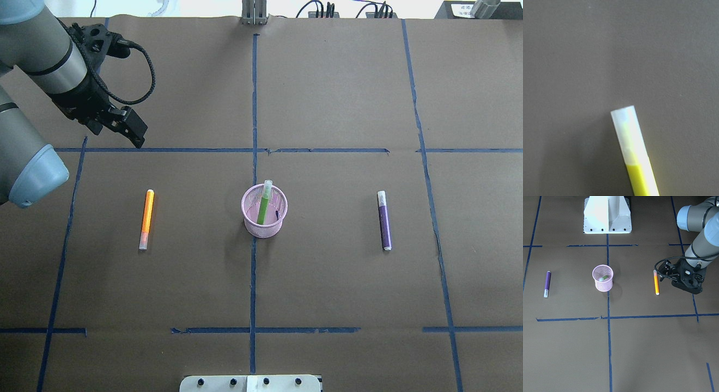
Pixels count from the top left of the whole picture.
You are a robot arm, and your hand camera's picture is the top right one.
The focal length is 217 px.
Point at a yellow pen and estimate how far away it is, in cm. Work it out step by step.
Position in the image: (637, 164)
Endpoints: (628, 171), (651, 164)
Apparent span = sqrt((651 - 628)**2 + (171 - 164)**2) = 24 px
Real span ~ 1.5 cm
Depth = focal length * real span / apparent span = 217 * 1.5 / 24 = 13.6 cm
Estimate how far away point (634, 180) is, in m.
0.136
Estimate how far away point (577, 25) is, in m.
0.143
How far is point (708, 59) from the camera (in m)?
0.144
